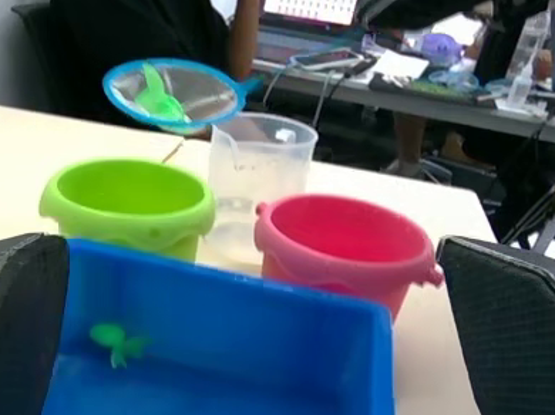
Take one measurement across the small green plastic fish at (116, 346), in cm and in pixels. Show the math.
Actual span: about 3.3 cm
Endpoints: (89, 333), (139, 358)
Apparent span = sqrt((139 - 89)^2 + (358 - 333)^2) = 56 px
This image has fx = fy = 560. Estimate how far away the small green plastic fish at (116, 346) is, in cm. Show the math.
Distance from the camera = focal length * actual span / apparent span = 560 * 3.3 / 56 = 33.0 cm
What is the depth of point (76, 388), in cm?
31.5
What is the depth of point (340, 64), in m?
1.289
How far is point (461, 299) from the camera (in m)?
0.092
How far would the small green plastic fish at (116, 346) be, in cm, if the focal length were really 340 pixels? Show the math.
Distance from the camera = focal length * actual span / apparent span = 340 * 3.3 / 56 = 20.0 cm
